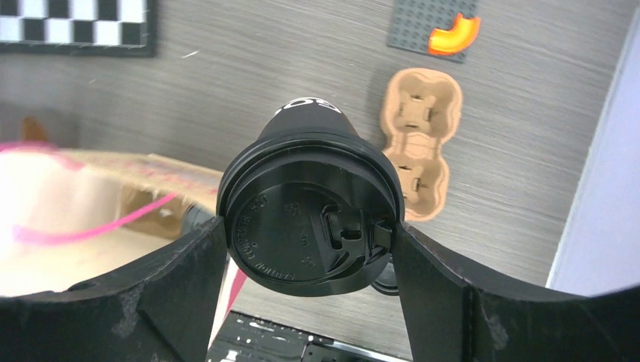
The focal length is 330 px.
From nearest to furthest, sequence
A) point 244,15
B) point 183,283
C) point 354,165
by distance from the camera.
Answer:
1. point 183,283
2. point 354,165
3. point 244,15

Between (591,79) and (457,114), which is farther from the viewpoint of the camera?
(591,79)

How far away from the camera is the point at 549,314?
0.049 m

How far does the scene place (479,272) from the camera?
0.277 feet

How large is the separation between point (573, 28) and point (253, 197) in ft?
2.169

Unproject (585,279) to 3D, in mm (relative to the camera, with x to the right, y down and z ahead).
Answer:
(433, 152, 519)

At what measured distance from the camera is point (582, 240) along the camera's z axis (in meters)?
0.539

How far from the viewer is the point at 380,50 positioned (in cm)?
52.6

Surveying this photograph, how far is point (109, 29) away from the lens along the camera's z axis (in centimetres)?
49.0

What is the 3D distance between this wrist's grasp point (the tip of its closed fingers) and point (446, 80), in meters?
0.395

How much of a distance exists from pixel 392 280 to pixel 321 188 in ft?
1.460

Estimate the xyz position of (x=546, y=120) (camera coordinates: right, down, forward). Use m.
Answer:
(0.384, -0.108, 0.539)

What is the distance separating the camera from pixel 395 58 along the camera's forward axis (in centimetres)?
52.7

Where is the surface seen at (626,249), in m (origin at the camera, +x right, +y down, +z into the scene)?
(0.456, 0.094, 0.475)

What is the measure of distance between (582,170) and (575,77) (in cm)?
15.7

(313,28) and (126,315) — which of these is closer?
(126,315)

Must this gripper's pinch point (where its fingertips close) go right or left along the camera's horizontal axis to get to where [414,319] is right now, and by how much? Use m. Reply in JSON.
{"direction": "right", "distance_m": 0.037}

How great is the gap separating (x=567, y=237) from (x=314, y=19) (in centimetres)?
55.8

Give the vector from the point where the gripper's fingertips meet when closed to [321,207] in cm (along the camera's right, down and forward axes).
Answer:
(0.5, -0.9, -1.3)

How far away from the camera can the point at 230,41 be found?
0.517 m

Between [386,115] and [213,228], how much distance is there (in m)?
0.376

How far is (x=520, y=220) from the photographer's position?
0.544 m

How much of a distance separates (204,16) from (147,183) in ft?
1.212

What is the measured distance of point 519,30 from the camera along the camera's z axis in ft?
1.747

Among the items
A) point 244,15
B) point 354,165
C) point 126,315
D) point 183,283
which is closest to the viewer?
point 126,315

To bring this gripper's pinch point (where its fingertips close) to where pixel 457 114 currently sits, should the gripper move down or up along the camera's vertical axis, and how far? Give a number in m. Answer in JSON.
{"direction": "up", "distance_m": 0.118}

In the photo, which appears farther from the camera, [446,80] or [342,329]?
[342,329]
